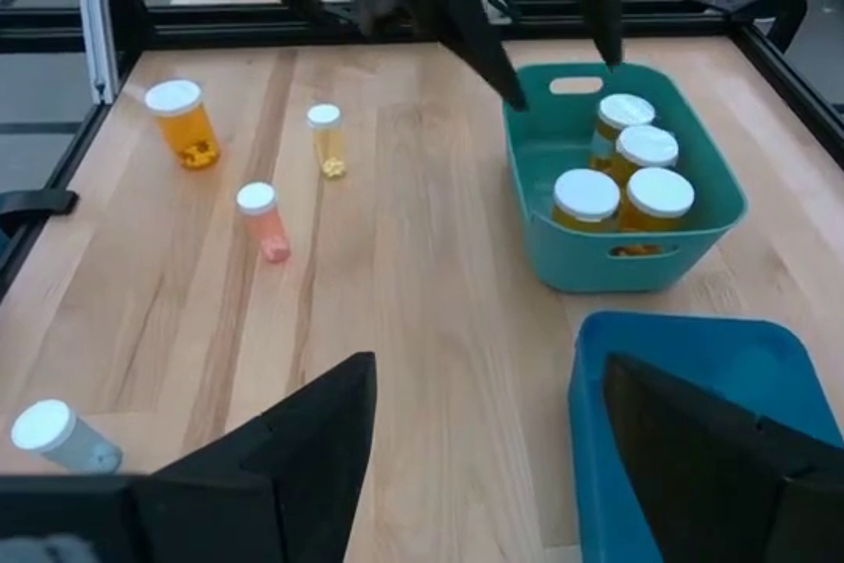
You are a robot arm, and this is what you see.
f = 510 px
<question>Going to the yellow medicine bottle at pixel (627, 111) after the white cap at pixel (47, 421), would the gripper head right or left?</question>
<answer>right</answer>
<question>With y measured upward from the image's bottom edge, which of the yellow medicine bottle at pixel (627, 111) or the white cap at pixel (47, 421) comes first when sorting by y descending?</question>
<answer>the yellow medicine bottle</answer>
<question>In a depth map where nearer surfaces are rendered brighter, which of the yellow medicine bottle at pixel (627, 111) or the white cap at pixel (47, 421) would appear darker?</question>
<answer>the yellow medicine bottle</answer>
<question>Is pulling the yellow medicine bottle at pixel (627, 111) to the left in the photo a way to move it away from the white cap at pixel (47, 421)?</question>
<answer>no</answer>
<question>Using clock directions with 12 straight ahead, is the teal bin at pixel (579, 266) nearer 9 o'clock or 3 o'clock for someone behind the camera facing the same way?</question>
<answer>3 o'clock</answer>
